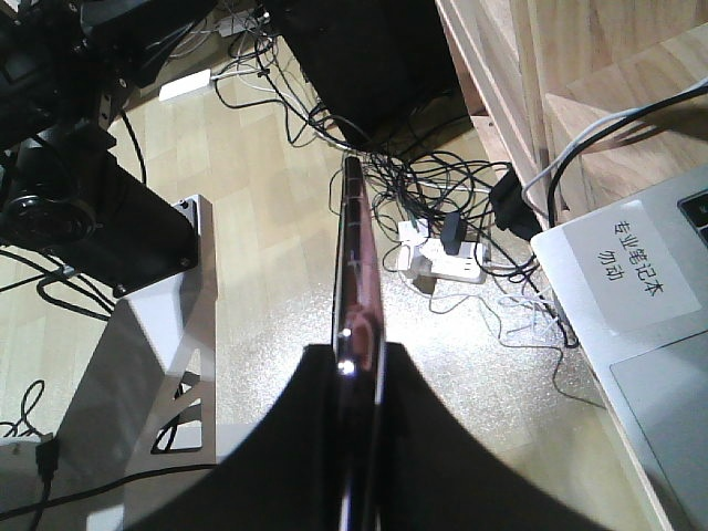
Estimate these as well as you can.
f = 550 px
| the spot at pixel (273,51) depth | 6.6 ft. |
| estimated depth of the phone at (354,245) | 0.4 ft. |
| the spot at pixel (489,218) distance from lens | 4.3 ft. |
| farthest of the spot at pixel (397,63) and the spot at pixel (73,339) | The spot at pixel (73,339). |
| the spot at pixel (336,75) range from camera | 4.5 ft. |
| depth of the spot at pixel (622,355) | 1.0 ft. |
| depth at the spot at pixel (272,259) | 5.1 ft. |
